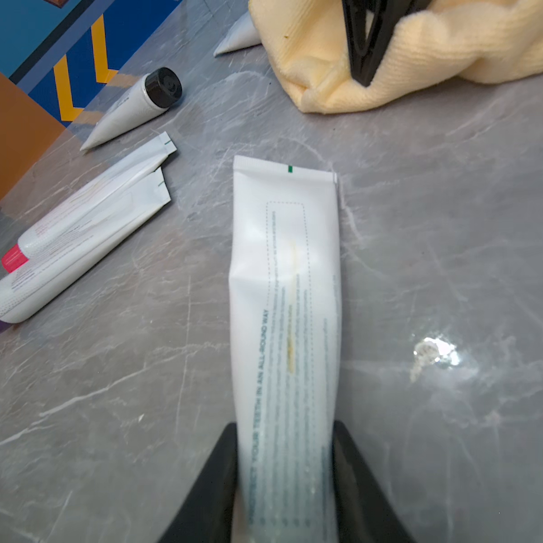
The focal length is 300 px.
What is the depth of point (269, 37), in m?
0.191
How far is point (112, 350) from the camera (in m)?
0.172
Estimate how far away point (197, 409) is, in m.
0.129
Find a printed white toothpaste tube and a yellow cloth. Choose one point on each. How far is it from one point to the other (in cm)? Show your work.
Printed white toothpaste tube: pixel (143, 161), depth ≈ 24.1 cm
Yellow cloth: pixel (481, 40), depth ≈ 12.1 cm
Gap across the image ≈ 19.1 cm
Depth gap = 24.1 - 12.1 = 12.0 cm
Total distance = √(gap across the image² + depth gap²) = √(19.1² + 12.0²) = 22.6 cm
